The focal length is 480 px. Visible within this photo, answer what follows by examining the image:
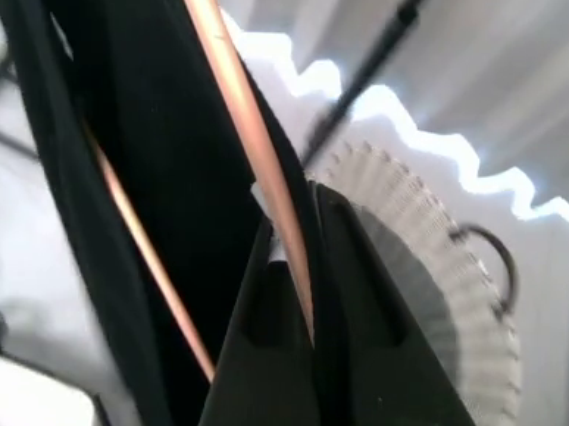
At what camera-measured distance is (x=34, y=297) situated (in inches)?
37.33

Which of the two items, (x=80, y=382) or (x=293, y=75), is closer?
(x=80, y=382)

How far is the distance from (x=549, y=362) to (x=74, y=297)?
3.811 ft

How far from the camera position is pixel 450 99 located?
1276 millimetres

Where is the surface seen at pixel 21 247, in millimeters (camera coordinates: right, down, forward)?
(-553, 73, 973)

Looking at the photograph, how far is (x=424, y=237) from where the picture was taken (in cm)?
81.2

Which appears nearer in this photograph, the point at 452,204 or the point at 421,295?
the point at 421,295

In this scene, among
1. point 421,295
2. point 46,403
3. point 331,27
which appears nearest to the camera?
point 46,403

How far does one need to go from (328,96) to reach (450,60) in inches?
12.55

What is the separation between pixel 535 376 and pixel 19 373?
3.811 feet

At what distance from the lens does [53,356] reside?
924mm

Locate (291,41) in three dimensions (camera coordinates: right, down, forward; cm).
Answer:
(1.8, -46.7, 129.9)

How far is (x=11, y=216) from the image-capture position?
0.99m

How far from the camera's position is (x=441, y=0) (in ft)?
3.47

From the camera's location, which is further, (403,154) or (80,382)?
(403,154)

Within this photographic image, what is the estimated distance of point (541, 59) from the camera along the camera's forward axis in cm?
107.2

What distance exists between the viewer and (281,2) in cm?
122.0

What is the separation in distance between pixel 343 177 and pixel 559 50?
2.008 ft

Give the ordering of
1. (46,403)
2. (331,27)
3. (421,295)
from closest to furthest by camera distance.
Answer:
(46,403) < (421,295) < (331,27)

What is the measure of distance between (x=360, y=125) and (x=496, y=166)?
1.353 ft

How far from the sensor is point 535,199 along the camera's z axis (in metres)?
1.39

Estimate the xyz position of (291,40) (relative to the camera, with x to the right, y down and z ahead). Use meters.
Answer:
(0.018, -0.469, 1.296)

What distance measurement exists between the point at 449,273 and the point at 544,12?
1.991 feet
